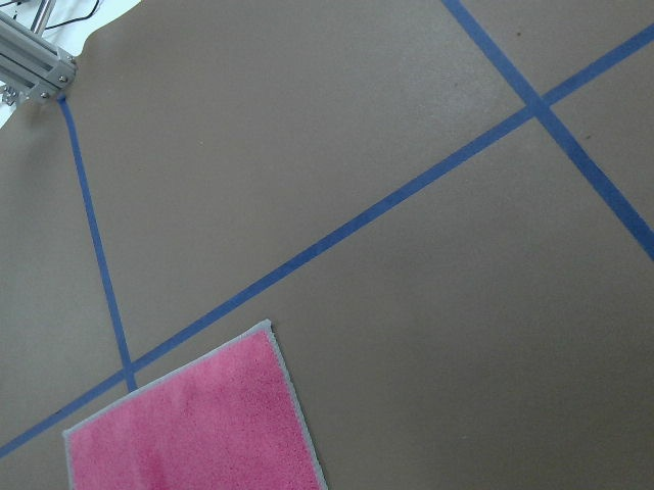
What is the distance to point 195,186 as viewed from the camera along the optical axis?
44.4 cm

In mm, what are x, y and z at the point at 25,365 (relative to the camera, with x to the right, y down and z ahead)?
(-312, 127, 485)

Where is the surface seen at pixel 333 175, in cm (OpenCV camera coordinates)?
(0.5, -5.5, 38.0)

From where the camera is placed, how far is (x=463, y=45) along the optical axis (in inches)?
14.11

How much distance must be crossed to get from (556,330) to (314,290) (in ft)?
0.55

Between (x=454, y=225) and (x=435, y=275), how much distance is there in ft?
0.12

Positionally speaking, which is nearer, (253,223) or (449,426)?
(449,426)

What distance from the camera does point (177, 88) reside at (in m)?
0.49

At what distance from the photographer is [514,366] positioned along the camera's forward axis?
0.950 feet

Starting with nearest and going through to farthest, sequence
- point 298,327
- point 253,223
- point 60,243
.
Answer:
point 298,327
point 253,223
point 60,243

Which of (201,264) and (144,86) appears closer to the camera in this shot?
(201,264)

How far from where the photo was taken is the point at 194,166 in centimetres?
45.1

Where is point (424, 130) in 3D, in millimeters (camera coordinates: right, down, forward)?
(73, -85, 355)

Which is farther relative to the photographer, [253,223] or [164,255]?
[164,255]

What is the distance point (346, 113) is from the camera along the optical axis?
389 millimetres

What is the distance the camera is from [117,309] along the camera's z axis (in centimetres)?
44.9

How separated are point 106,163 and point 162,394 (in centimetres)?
26.0

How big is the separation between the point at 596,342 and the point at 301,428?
0.657 feet

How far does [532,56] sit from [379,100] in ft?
0.38

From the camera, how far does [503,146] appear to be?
1.069 ft

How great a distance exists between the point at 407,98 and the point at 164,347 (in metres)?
0.29

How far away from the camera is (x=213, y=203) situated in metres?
0.43

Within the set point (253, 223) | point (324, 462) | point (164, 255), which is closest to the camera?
point (324, 462)
